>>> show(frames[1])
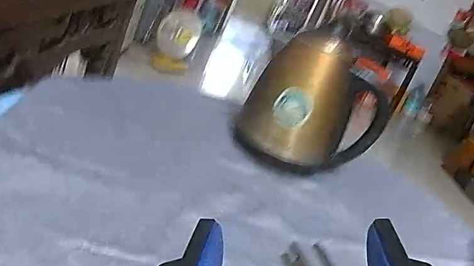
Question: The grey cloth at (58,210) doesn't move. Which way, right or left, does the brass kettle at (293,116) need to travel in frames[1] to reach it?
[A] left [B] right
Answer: A

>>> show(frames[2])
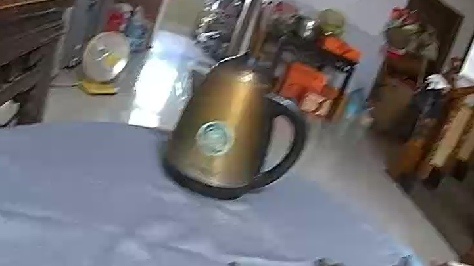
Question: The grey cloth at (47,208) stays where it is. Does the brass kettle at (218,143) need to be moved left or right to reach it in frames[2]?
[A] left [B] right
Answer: A

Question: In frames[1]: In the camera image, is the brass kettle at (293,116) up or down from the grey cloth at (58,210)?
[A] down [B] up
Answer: B

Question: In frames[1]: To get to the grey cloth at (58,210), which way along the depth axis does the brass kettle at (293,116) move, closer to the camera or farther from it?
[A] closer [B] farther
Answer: A

